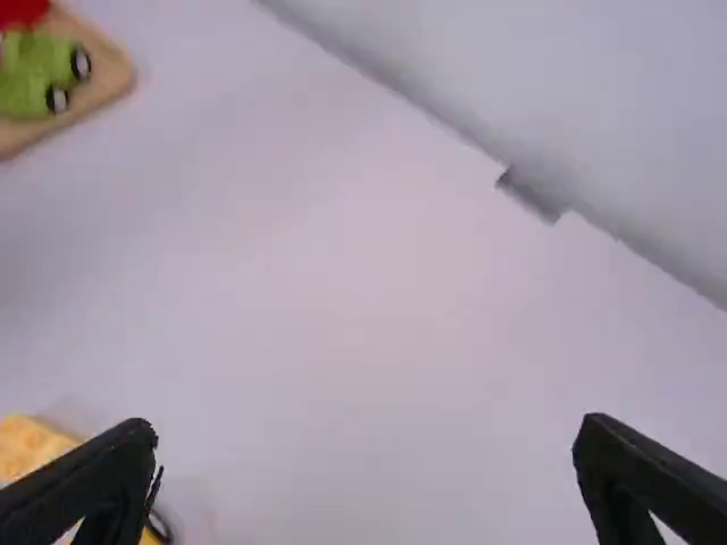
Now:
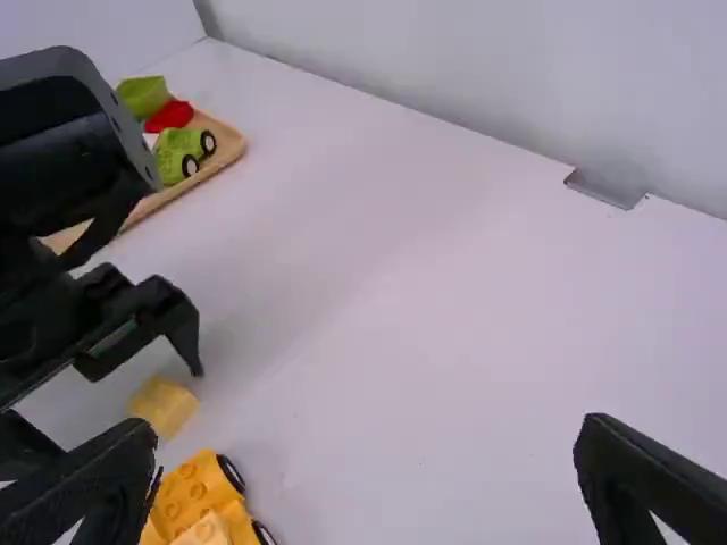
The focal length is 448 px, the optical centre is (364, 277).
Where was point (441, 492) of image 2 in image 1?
[374, 524]
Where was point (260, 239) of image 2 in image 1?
[163, 214]
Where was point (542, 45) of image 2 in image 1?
[499, 34]
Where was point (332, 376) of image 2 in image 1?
[259, 398]
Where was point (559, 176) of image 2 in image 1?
[490, 175]
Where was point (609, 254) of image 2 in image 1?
[531, 273]
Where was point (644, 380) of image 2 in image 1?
[552, 407]
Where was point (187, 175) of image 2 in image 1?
[53, 111]
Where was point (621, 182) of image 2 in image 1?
[545, 189]
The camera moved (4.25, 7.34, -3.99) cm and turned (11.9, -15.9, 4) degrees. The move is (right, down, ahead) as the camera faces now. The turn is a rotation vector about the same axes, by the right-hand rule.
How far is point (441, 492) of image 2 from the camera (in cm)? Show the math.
Match in image 1: (374, 524)
Lens distortion: small
Corrected for the turn = (374, 524) rotated by (-11.9, 15.9, -4) degrees = (541, 677)
Parallax in y = 677 - 492 = 185 px
Pixels from centre = 677 - 277 = 400 px
Depth = (focal length * move down - pixels from centre * move ahead) / parallax = (448 * 7.34 - 400 * (-3.99)) / 185 = (3288.32 - (-1596)) / 185 = 4884.32 / 185 = 26.4 cm
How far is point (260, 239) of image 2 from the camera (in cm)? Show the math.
Match in image 1: (163, 214)
Lens distortion: small
Corrected for the turn = (163, 214) rotated by (-11.9, 15.9, -4) degrees = (299, 318)
Parallax in y = 318 - 239 = 79 px
Pixels from centre = 318 - 277 = 41 px
Depth = (focal length * move down - pixels from centre * move ahead) / parallax = (448 * 7.34 - 41 * (-3.99)) / 79 = (3288.32 - (-163.59)) / 79 = 3451.91 / 79 = 43.7 cm
